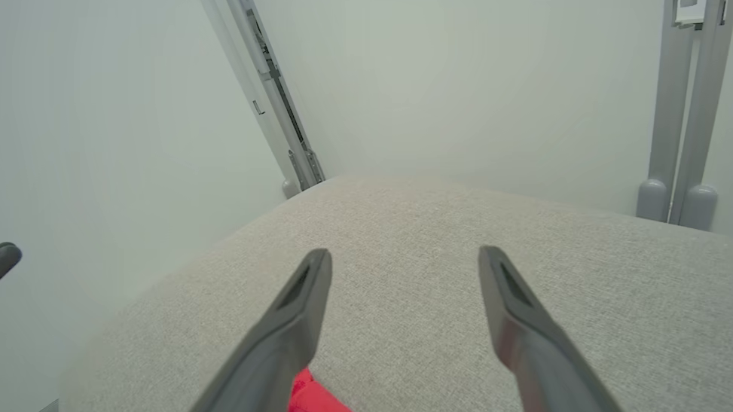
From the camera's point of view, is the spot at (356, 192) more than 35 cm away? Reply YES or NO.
YES

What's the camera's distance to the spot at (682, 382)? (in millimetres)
191 mm

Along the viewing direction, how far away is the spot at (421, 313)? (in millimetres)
299 mm

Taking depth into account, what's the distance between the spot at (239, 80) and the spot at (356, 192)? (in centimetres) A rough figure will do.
55 cm

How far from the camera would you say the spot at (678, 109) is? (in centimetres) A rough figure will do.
51 cm

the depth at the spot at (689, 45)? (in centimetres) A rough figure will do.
47 cm

